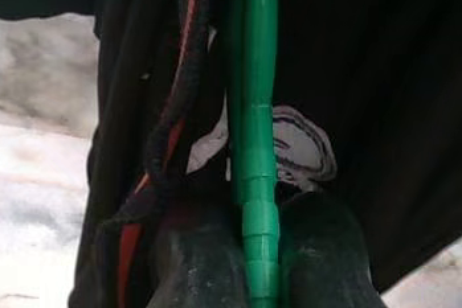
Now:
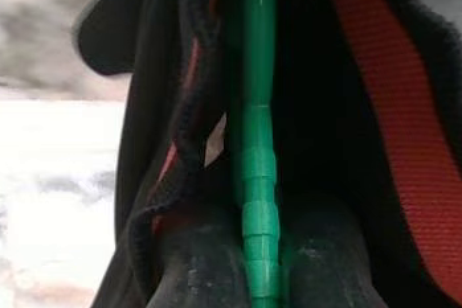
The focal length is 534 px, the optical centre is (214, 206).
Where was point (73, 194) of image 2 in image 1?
[48, 229]
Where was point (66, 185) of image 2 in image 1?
[43, 218]
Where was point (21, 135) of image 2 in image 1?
[8, 161]
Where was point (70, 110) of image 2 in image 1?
[62, 145]
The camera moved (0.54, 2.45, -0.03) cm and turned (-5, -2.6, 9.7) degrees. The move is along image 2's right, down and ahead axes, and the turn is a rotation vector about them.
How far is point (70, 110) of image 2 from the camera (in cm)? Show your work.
In image 1: (62, 145)
Lens distortion: small
With the camera's turn undone = (62, 145) rotated by (5, 2.6, -9.7) degrees = (74, 123)
Parallax in y = 123 - 110 = 13 px
Pixels from centre = 123 - 206 = -83 px
Depth = (focal length × move down - pixels from centre × move ahead) / parallax = (534 × 2.45 - (-83) × (-0.03)) / 13 = (1308.3 - 2.49) / 13 = 1305.81 / 13 = 100.4 cm
